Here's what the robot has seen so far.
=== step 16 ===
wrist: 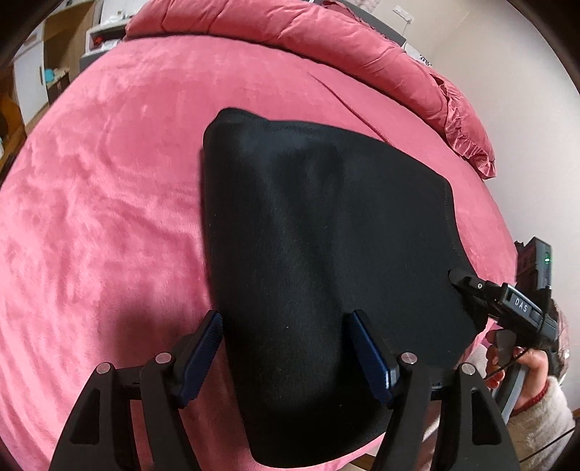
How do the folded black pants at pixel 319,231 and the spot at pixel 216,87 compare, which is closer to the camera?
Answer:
The folded black pants at pixel 319,231
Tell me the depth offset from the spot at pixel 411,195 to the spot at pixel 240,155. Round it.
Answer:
-0.05 meters
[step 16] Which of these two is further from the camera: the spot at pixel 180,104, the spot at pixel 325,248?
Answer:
The spot at pixel 180,104
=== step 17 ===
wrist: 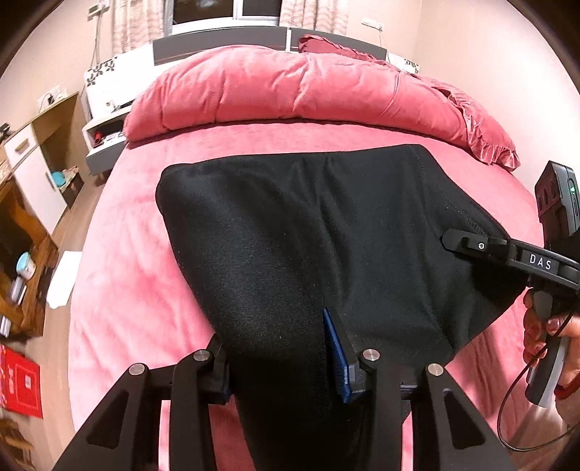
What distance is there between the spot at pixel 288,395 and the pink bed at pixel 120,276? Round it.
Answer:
0.24 meters
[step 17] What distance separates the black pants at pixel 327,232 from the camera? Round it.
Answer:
0.15 meters
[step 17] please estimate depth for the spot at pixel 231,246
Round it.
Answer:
0.12 meters
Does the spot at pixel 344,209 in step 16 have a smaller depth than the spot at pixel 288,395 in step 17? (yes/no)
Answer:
No
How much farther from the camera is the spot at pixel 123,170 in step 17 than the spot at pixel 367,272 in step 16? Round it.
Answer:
0.22 meters
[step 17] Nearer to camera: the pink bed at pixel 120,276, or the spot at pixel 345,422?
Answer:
The spot at pixel 345,422
